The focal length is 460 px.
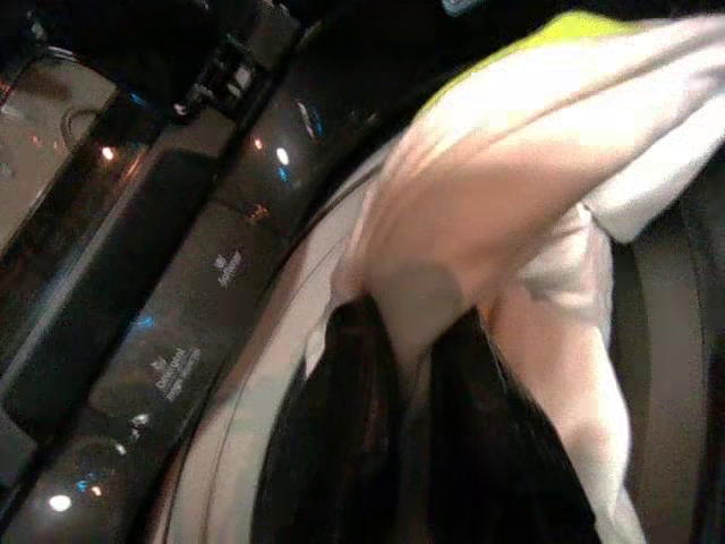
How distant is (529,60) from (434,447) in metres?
0.068

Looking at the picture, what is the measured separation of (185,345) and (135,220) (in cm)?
11.0

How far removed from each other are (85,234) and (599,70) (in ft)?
1.119

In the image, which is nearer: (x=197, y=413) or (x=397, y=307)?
(x=397, y=307)

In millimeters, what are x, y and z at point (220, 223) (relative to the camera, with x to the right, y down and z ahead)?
(-123, -40, 386)

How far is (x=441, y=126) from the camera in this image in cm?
7.9

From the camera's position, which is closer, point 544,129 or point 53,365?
point 544,129

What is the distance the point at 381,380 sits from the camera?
0.068 meters

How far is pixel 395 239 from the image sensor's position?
75 millimetres

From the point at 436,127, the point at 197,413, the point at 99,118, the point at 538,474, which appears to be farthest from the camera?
the point at 197,413

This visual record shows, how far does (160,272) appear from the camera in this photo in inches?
14.42

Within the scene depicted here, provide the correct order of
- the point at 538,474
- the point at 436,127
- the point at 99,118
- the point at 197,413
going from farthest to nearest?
the point at 197,413 → the point at 99,118 → the point at 436,127 → the point at 538,474

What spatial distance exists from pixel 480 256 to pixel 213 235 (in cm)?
34.4

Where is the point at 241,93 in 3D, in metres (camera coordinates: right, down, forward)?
(-0.100, -0.142, 0.366)

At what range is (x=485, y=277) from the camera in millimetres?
75

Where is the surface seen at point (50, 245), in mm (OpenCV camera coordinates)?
(-218, -18, 314)

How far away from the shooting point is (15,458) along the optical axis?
0.319 meters

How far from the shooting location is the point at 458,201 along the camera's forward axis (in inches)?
2.87

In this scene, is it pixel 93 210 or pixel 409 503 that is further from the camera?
pixel 93 210

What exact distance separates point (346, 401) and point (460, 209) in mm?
34

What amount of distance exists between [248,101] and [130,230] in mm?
137

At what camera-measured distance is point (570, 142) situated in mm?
75

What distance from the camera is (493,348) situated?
0.227 feet
